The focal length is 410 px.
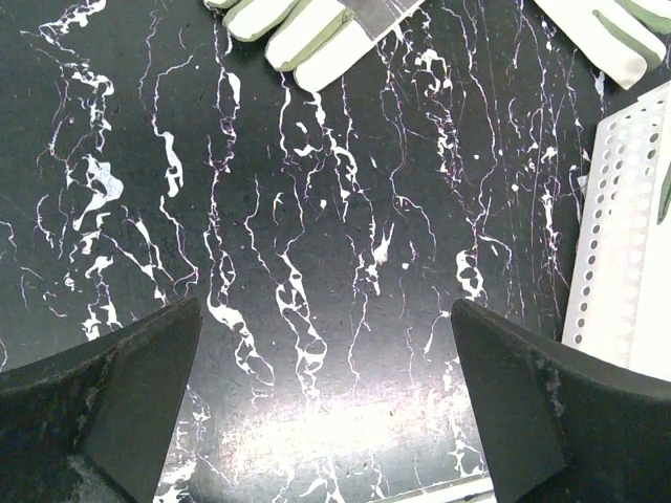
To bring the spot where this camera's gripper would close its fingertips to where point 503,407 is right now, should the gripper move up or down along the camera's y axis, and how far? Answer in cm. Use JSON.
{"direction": "down", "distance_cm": 2.1}

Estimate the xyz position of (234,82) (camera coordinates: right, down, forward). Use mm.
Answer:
(-78, -145, 342)

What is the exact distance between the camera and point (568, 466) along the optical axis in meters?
0.08

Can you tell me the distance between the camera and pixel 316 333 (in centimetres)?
34.5

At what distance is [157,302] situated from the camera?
32.0cm

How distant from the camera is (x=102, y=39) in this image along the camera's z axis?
32.1cm

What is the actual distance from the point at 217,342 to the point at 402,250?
17.4cm

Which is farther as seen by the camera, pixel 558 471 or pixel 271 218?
pixel 271 218

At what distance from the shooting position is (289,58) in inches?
13.41

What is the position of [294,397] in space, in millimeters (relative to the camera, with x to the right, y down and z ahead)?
(-28, 118, 339)

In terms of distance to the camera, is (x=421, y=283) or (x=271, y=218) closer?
(x=271, y=218)

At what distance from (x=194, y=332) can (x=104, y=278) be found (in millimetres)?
210

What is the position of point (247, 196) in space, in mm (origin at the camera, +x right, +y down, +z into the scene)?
(-66, -48, 339)

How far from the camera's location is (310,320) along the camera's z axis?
345mm

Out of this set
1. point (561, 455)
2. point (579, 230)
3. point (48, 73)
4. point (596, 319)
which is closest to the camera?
point (561, 455)

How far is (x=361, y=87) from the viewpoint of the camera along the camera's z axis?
0.36 metres

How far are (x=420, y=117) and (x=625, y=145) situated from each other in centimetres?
18.8

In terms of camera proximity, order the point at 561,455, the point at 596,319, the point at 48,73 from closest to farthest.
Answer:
the point at 561,455 < the point at 48,73 < the point at 596,319

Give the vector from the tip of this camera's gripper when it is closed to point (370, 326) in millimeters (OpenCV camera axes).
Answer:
(38, 43, 206)

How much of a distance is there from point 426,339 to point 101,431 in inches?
12.34

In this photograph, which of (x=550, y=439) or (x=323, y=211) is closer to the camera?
(x=550, y=439)

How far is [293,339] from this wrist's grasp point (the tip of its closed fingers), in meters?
0.20

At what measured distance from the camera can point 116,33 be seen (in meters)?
0.32

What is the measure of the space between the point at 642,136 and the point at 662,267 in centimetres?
13.5

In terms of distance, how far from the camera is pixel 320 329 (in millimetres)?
346

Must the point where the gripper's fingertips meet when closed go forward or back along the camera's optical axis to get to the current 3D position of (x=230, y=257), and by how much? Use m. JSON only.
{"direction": "forward", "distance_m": 0.184}

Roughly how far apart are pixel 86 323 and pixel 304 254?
0.18m
